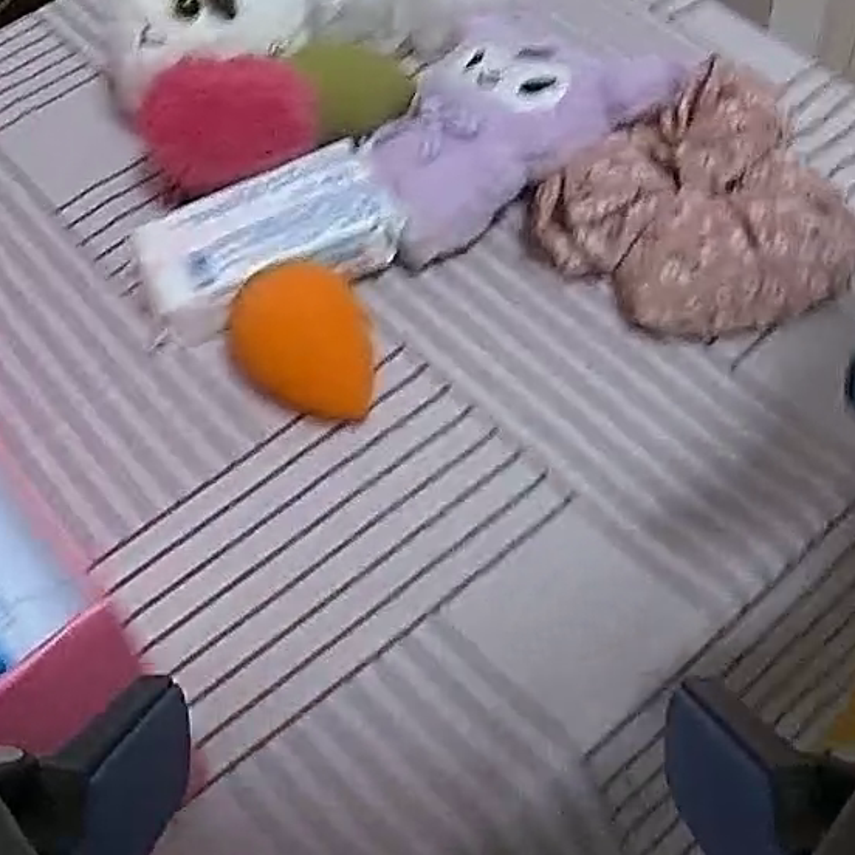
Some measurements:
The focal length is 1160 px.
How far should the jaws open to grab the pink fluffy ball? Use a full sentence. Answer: The width across the pink fluffy ball works out to 2.2 in.
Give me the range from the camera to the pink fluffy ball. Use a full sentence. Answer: The range from the camera to the pink fluffy ball is 14.3 in.
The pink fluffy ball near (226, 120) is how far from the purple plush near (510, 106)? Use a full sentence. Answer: The vector from the purple plush near (510, 106) to the pink fluffy ball near (226, 120) has a length of 3.7 in.
